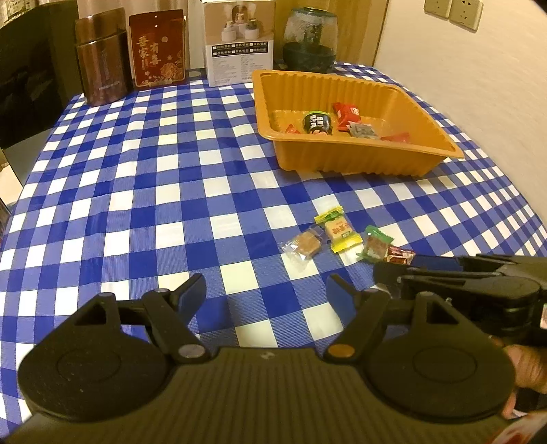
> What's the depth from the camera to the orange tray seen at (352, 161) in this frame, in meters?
0.281
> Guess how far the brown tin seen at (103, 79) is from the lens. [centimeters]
36.0
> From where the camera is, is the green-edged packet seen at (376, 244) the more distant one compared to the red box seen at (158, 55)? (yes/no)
No
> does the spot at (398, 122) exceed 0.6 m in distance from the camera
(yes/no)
No
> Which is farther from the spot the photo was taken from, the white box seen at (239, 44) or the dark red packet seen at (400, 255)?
white box
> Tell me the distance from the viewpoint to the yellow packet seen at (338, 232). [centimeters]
23.5
